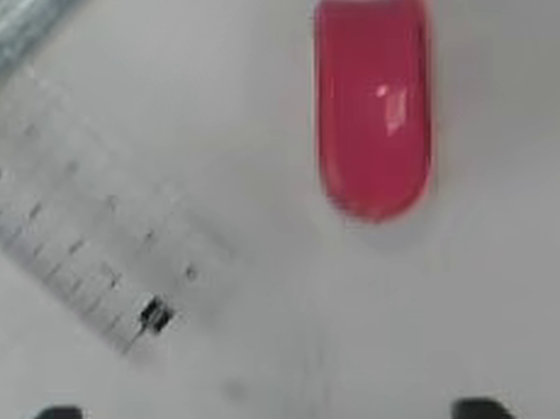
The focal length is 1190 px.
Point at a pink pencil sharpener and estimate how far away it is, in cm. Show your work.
Pixel: (373, 105)
Endpoints: (314, 110), (431, 107)
Apparent span = sqrt((431 - 314)**2 + (110 - 107)**2) = 117 px
Real span ~ 1.9 cm
Depth = focal length * real span / apparent span = 1190 * 1.9 / 117 = 19.3 cm
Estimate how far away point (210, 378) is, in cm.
23.9
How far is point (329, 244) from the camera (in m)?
0.23
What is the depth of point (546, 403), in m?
0.23
